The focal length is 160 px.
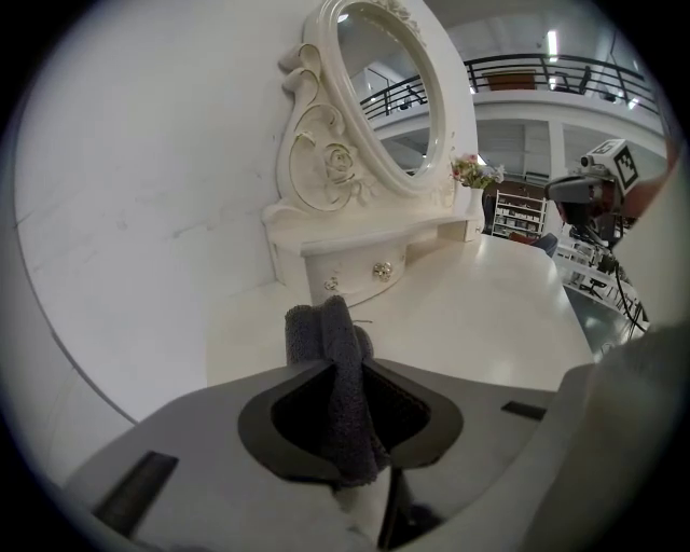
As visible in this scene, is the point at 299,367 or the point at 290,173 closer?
the point at 299,367

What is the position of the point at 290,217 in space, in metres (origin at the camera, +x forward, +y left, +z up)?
(0.227, 0.081, 0.090)

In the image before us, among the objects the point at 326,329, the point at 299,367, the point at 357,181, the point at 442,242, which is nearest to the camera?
the point at 299,367

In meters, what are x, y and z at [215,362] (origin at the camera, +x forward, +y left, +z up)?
(0.129, 0.134, -0.088)

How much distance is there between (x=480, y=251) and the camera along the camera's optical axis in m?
0.395

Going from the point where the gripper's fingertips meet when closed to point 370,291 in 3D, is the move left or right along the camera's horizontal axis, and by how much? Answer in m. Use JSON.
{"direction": "right", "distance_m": 0.024}

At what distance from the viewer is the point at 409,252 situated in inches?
15.48

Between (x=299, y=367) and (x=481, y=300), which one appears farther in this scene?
(x=481, y=300)

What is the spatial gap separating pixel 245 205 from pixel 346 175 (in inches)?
6.64

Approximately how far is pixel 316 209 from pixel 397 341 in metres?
0.219

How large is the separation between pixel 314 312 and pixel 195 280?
218mm

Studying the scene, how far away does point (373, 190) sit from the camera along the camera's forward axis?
31.2 centimetres

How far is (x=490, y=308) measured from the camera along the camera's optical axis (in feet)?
0.591

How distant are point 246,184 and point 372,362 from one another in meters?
0.278

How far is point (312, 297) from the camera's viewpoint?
17.0 cm

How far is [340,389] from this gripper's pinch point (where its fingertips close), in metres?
0.029

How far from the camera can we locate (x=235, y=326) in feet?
0.584

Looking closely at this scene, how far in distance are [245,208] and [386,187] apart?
0.286m

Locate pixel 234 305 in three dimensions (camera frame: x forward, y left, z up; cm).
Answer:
(21.7, 16.8, -4.3)

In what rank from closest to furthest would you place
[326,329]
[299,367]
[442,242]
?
[299,367] < [326,329] < [442,242]

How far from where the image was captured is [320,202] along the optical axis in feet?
0.803

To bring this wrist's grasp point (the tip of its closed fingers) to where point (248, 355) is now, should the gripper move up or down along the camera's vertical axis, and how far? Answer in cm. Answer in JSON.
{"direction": "down", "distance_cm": 2.5}

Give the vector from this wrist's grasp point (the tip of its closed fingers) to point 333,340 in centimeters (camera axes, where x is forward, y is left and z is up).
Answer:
(-0.2, 1.6, 1.0)

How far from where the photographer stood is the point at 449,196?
1.725ft

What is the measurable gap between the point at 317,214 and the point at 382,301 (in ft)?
0.550

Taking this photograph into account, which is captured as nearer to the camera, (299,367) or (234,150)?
(299,367)

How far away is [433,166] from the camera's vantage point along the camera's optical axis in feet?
1.402
